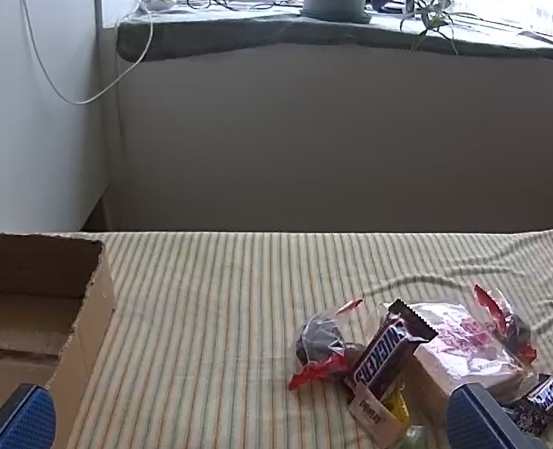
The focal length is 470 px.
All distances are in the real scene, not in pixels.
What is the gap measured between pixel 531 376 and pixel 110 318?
0.342 metres

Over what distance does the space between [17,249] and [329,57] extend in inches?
25.07

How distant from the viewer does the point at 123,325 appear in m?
0.369

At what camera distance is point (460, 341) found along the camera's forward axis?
1.036ft

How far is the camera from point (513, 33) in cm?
132.7

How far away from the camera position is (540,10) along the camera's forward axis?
1.472 metres

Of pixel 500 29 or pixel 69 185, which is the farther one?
pixel 500 29

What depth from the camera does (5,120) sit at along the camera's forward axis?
1.576ft

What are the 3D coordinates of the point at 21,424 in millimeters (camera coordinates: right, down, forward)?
(-54, 42, 82)

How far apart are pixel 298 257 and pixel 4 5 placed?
452mm

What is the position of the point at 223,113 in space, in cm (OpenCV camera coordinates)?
(-9.8, -20.7, 85.4)

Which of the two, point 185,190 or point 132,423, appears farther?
point 185,190

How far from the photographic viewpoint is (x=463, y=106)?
0.856 metres

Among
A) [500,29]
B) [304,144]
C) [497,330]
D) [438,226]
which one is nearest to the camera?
[497,330]

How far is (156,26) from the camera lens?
77.1 centimetres

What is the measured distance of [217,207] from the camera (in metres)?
0.944

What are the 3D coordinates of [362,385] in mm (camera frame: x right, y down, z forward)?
(60, 110, 305)

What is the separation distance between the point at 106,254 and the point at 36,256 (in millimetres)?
80

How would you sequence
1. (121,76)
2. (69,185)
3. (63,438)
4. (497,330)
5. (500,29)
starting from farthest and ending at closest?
(500,29)
(121,76)
(69,185)
(497,330)
(63,438)

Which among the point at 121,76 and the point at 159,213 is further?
the point at 159,213

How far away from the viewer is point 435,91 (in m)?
0.841

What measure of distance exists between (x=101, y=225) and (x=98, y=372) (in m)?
0.663

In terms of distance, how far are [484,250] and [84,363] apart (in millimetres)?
430
